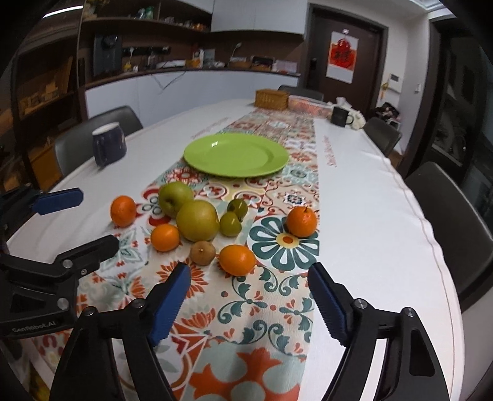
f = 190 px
Is the width of the brown kiwi-like fruit seen at column 202, row 251 above 0.04 metres? (yes/no) -> No.
closer one? the green apple seen at column 175, row 194 / the green plate seen at column 225, row 155
Reply in plain English. -> Pretty sure it's the green apple.
Looking at this photo, is the patterned runner seen at column 238, row 340 or the brown kiwi-like fruit seen at column 202, row 251 farther from where the picture was taken? Reply in plain English. -> The brown kiwi-like fruit, by depth.
